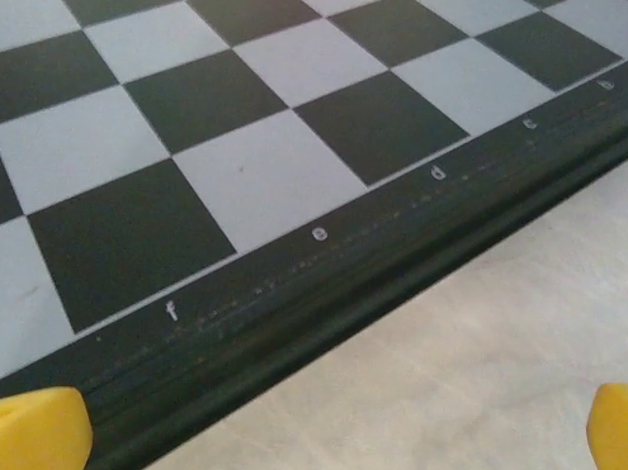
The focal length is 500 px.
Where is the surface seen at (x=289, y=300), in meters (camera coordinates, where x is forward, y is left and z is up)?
(0.121, 0.006, -0.016)

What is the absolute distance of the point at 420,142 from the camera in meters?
0.15

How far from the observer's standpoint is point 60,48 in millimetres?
174

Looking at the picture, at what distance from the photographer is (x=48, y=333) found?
0.354 feet

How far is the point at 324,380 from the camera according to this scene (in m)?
0.14

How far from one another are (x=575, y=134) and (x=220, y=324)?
125 mm

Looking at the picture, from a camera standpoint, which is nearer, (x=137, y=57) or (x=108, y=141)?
(x=108, y=141)

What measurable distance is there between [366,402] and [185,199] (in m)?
0.07

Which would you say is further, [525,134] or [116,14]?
[116,14]

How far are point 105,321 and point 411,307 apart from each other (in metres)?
0.09

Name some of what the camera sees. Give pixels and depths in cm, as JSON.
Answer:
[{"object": "chessboard", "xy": [251, 110], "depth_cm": 15.4}]

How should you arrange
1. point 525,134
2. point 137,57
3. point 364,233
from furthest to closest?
1. point 137,57
2. point 525,134
3. point 364,233

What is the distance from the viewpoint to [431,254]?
15.6 cm

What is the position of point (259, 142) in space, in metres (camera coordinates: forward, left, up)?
(0.145, 0.016, 0.027)

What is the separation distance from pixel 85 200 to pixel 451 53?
0.426 feet

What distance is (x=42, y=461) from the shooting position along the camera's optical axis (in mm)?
87

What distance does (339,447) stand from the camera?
0.13 m

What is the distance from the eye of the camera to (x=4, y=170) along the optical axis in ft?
0.45
